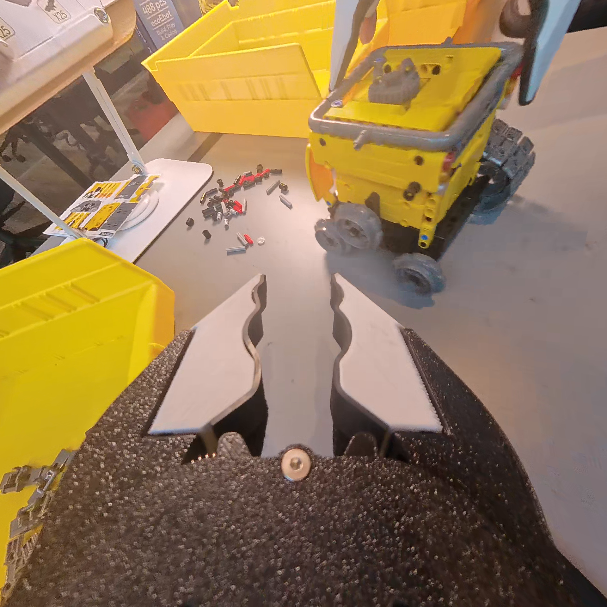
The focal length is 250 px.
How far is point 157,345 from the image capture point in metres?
0.189

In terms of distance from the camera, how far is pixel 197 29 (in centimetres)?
41.4

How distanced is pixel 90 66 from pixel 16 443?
0.373 metres

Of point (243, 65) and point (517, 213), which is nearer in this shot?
point (517, 213)

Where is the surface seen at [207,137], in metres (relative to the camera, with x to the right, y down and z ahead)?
(-0.163, -0.282, 0.434)

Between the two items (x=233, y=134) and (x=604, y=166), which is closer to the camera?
(x=604, y=166)

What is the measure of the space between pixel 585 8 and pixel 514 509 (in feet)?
1.813

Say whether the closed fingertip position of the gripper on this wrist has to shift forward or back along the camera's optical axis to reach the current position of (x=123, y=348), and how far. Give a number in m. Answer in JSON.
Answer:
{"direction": "forward", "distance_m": 0.100}

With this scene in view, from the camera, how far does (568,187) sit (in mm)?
216

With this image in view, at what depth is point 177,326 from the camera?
9.94 inches

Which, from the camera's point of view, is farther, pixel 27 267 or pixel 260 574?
pixel 27 267

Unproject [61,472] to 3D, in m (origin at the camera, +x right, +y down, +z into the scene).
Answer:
(-0.192, 0.134, 0.202)

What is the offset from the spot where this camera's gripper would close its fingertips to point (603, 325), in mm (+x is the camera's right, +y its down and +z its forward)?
(192, 29, 10)

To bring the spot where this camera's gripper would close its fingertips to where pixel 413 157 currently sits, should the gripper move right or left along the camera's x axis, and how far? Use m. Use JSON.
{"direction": "right", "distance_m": 0.058}

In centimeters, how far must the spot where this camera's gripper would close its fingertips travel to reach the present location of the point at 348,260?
9.9

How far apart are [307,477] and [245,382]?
0.031m

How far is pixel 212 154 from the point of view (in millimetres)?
402

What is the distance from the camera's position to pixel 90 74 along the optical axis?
28.3 centimetres

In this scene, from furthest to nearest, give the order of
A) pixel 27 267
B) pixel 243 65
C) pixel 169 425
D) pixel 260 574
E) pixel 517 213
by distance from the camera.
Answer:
pixel 243 65
pixel 517 213
pixel 27 267
pixel 169 425
pixel 260 574

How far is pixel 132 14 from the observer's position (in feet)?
0.937

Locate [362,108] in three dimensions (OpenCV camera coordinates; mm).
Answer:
(35, -115, 151)

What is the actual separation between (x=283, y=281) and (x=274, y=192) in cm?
13.8

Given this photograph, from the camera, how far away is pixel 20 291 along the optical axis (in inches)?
7.77

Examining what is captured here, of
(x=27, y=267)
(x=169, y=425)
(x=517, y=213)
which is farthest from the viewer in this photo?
(x=517, y=213)

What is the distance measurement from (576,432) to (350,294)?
15.4cm

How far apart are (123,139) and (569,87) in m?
0.542

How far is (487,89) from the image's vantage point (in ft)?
0.421
